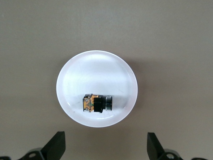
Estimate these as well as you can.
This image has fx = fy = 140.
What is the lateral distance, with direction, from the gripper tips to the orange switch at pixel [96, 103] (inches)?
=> To line the gripper up with the orange switch at pixel [96, 103], it needs to move 1.2 in left.
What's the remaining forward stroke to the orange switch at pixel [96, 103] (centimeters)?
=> Along where the gripper points, the separation between its tips and the orange switch at pixel [96, 103] is 15.3 cm.
